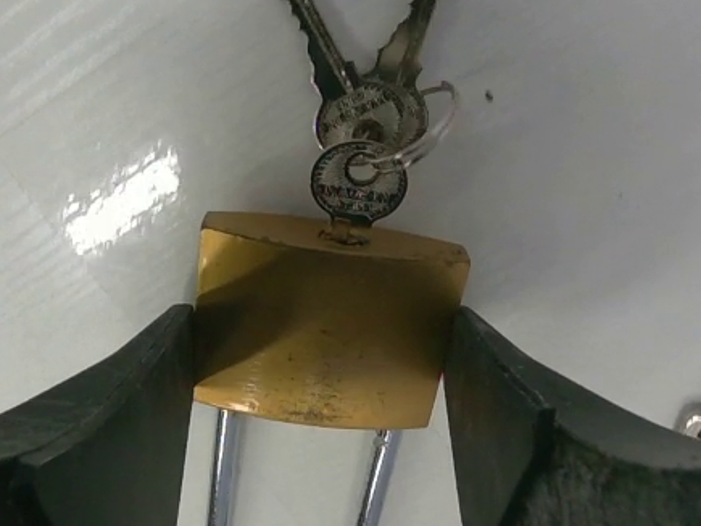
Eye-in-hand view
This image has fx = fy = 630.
The 3D distance between the point at (659, 402) and the point at (382, 433) comes to 2.9 in.
The 3D distance between the point at (413, 268) and the point at (443, 165) comes to 1.0 in.
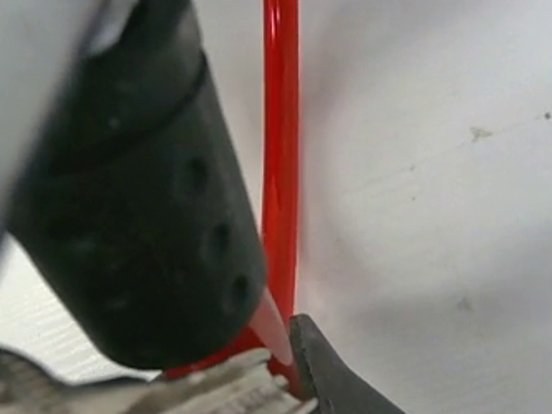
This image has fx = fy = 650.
The 3D distance between the point at (348, 178) and the point at (362, 336) comes to 2.2 in.
The 3D distance between the point at (418, 413) and the point at (317, 52) comes to 5.4 in.
